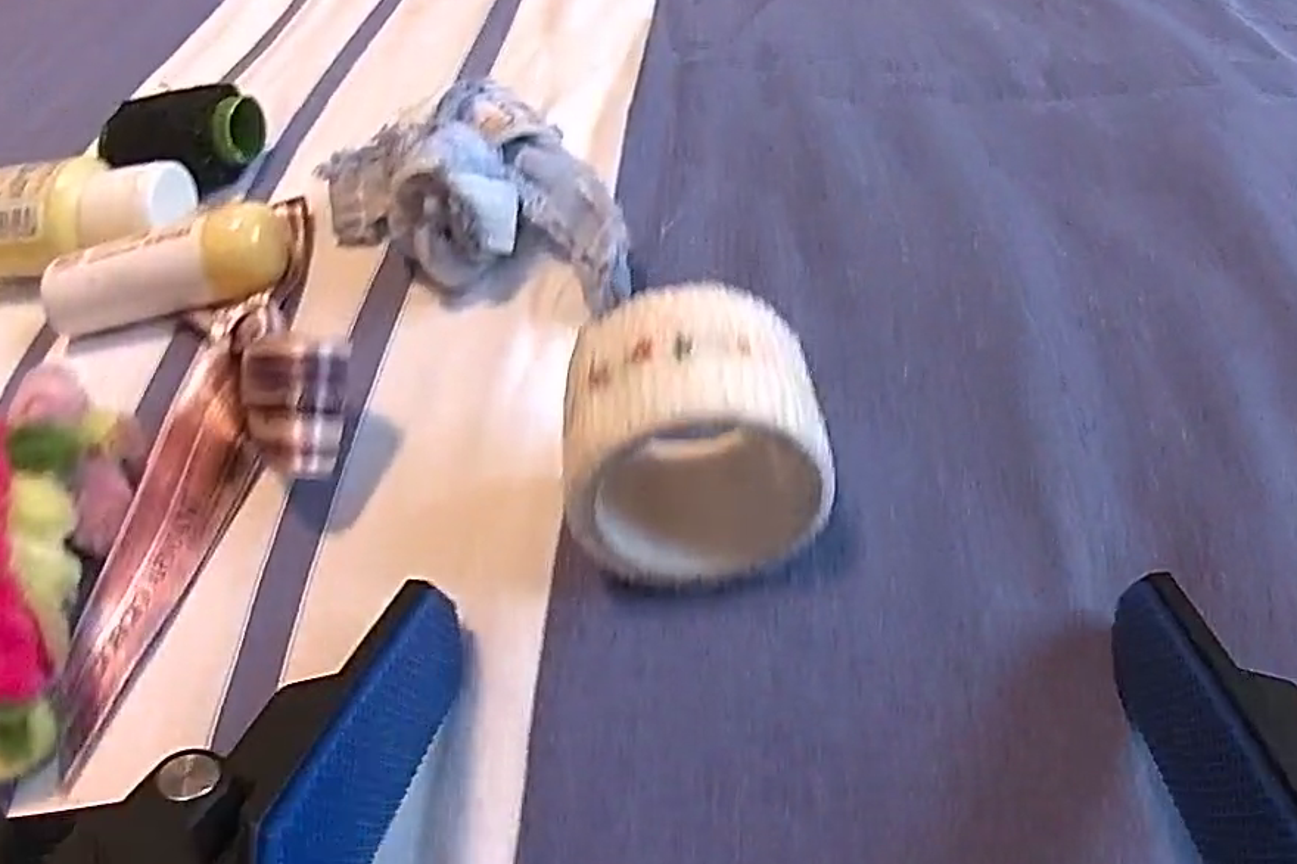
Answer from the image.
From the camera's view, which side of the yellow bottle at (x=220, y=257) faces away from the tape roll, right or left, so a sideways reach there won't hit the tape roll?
left
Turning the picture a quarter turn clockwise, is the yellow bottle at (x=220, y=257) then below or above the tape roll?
above
